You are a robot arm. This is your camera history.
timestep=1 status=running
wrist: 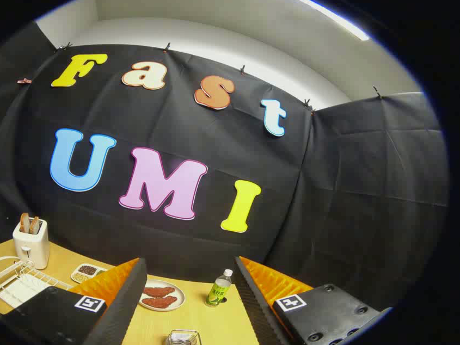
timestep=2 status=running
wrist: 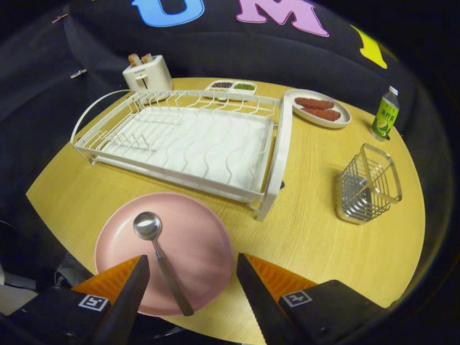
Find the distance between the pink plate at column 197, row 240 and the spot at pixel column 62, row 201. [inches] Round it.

13 inches.

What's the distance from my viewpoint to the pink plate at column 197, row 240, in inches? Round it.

9 inches.

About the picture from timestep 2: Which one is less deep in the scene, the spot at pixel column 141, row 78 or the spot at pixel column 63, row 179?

The spot at pixel column 63, row 179.

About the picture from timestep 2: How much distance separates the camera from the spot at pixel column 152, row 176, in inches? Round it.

11 inches.

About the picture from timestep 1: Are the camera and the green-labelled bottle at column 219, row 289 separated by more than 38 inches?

No.

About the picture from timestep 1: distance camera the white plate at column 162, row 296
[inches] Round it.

18 inches.

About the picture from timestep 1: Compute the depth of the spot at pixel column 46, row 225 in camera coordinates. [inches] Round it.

14 inches.

